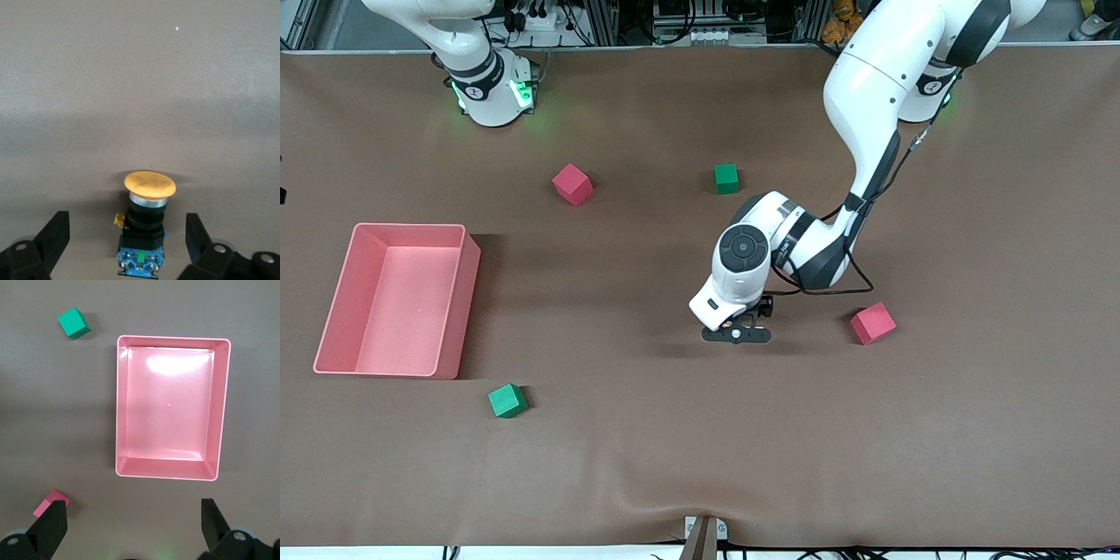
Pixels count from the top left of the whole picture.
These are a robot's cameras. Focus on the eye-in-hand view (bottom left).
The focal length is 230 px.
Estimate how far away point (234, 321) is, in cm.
55.7
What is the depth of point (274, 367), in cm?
57.4
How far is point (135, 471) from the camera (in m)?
0.570
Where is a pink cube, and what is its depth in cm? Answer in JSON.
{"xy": [56, 495], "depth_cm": 65.3}
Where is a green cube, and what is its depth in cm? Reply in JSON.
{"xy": [74, 323], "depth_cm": 52.6}
